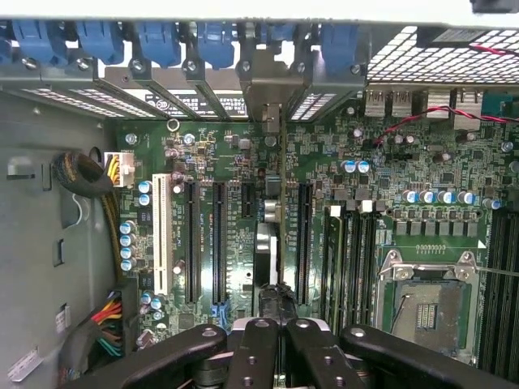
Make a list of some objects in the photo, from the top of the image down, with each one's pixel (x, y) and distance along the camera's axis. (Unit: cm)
- blue plastic clip: [280, 32]; 10.9 cm
- blue plastic clip: [103, 40]; 10.6 cm
- blue plastic clip: [159, 41]; 10.5 cm
- blue plastic clip: [44, 42]; 10.6 cm
- blue plastic clip: [338, 42]; 10.5 cm
- blue plastic clip: [215, 47]; 10.7 cm
- red and black cable: [479, 48]; 12.2 cm
- black cable bundle: [78, 173]; 17.2 cm
- green motherboard: [392, 236]; 23.4 cm
- blue plastic clip: [220, 312]; 23.3 cm
- black cable bundle: [103, 326]; 20.2 cm

